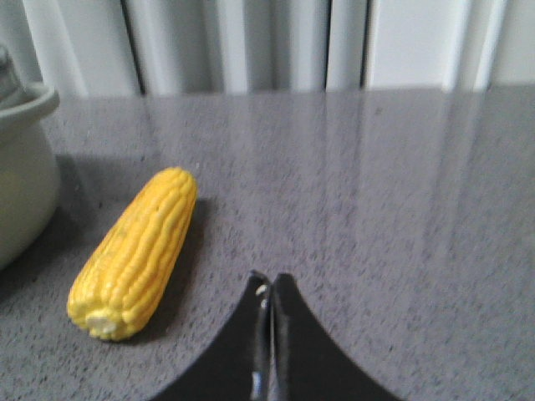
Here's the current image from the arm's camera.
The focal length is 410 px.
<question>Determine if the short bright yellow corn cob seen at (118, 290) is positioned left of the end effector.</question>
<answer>yes</answer>
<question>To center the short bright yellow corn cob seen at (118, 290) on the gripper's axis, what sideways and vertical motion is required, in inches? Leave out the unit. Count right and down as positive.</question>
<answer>-3.3, 2.4</answer>
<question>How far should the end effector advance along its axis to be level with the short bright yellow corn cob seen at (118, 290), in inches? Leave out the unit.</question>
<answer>3.8</answer>
